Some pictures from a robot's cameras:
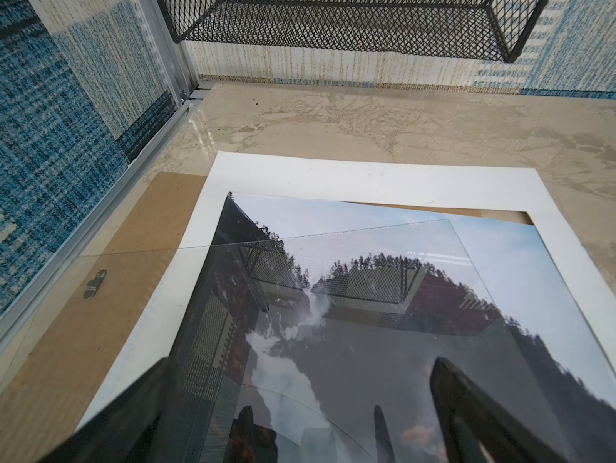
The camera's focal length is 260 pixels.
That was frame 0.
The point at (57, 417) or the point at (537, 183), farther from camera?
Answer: the point at (537, 183)
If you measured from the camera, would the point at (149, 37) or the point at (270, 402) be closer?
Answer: the point at (270, 402)
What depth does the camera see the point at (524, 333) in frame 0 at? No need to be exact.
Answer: ~16 cm
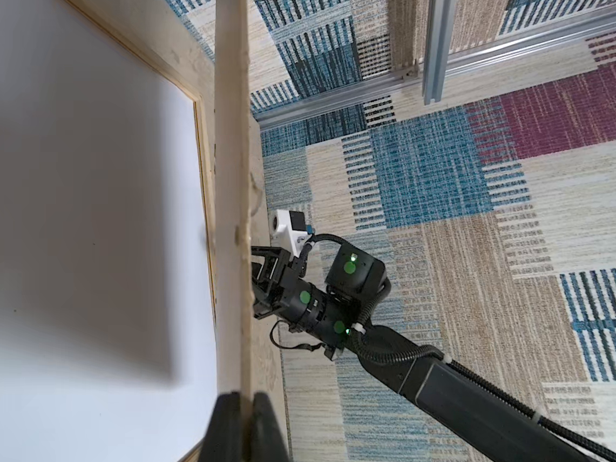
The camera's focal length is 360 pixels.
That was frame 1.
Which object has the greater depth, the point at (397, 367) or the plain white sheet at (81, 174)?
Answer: the point at (397, 367)
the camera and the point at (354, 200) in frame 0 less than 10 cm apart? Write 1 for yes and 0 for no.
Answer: 0
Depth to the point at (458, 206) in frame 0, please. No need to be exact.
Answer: ~22 cm
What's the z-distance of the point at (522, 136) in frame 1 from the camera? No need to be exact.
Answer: ~74 cm
